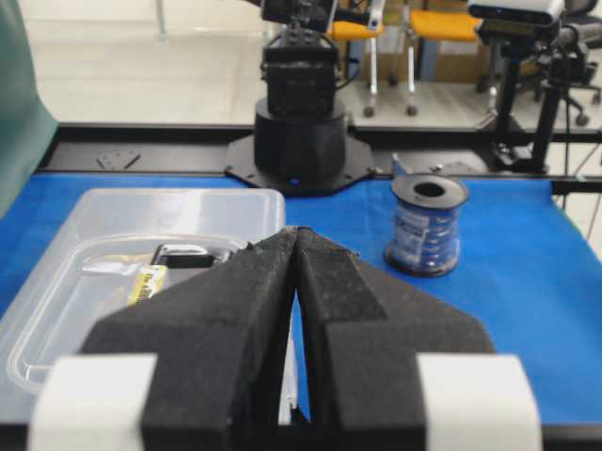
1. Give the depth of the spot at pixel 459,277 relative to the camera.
13.0 centimeters
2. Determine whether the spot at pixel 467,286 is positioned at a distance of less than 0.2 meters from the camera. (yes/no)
yes
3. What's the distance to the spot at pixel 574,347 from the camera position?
8.9 centimeters
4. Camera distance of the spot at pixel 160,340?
6.1 centimeters
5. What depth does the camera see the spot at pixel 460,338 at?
6.1 centimeters
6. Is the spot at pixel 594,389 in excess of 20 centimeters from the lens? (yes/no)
no
